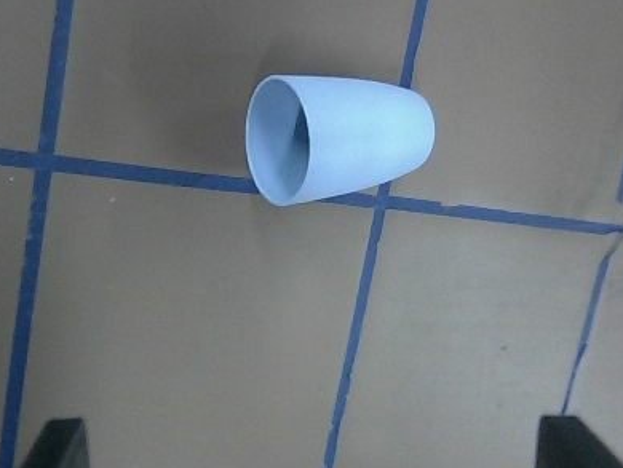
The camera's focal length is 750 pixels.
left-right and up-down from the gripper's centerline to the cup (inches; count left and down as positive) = [-0.8, -1.8]
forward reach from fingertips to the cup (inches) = 11.2
